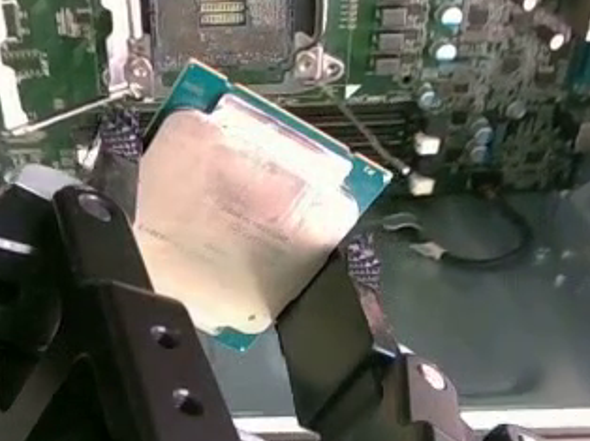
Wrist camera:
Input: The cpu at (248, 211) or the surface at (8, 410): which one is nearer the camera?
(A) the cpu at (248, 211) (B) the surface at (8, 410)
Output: (B)
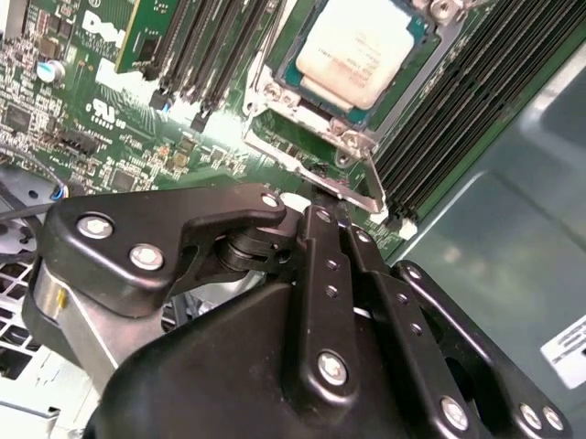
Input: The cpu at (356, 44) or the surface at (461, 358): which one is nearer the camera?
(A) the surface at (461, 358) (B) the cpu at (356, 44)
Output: (A)
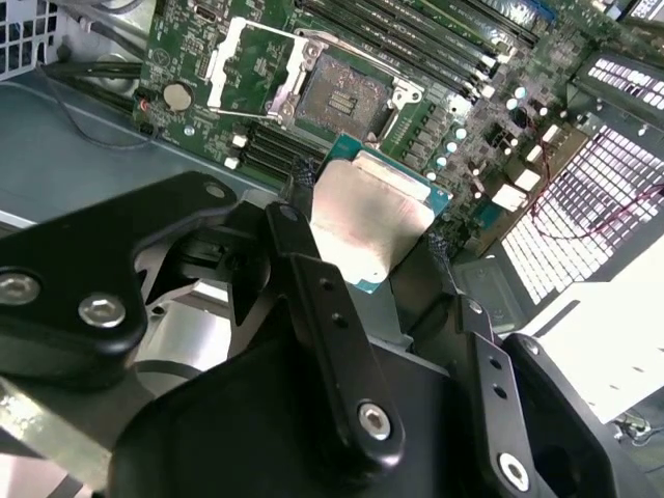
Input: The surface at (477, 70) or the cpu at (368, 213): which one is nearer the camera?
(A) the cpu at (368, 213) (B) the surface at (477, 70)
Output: (A)
